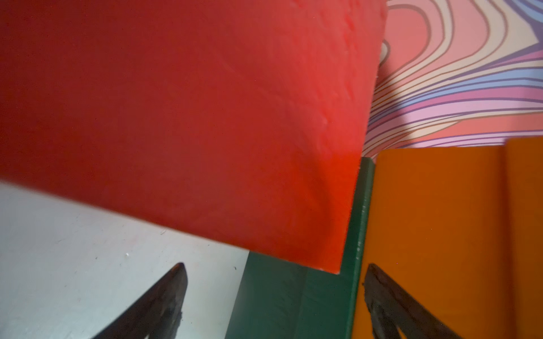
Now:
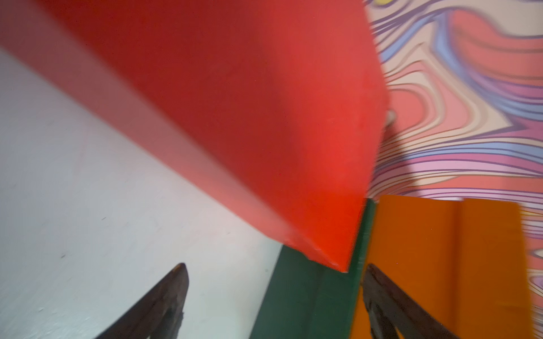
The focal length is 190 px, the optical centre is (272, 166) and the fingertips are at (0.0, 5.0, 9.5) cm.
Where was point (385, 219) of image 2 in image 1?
[387, 183]
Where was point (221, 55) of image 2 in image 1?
out of view
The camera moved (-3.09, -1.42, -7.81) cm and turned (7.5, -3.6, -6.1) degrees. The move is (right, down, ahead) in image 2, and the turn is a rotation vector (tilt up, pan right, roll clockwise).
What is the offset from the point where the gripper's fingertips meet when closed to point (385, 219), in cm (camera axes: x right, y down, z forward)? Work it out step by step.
Same point in image 1: (387, 183)
Lens distortion: small
With the camera's turn undone = (387, 183) rotated by (-7.5, 3.6, 6.1) degrees = (403, 224)
Parallax in x = 403 - 385 = 18 px
Pixels from centre = 403 - 272 = 131 px
Depth = (focal length × move right - pixels from centre × move ahead) / parallax = (190 × (-3.09) - 131 × (-7.81)) / 18 = (-587.1 - (-1023.11)) / 18 = 436.01 / 18 = 24.2 cm
Right of the camera ≈ 14.4 cm
Down from the camera ≈ 6.2 cm
From the fingertips = (right, down, depth) - fingertips = (14.4, 6.2, 24.2) - (0.0, 5.0, 9.5) = (14.4, 1.2, 14.7) cm
If I closed now, would that point be between the fingertips? no
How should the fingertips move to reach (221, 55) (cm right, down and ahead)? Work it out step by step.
Same point in image 1: out of view, so can't triangulate
Estimated depth ≈ 9.2 cm
Right of the camera ≈ -2.5 cm
Down from the camera ≈ -5.1 cm
From the fingertips = (right, down, depth) - fingertips = (-2.5, -5.1, 9.2) - (0.0, 5.0, 9.5) = (-2.5, -10.1, -0.3) cm
If I closed now, would that point be between the fingertips? no
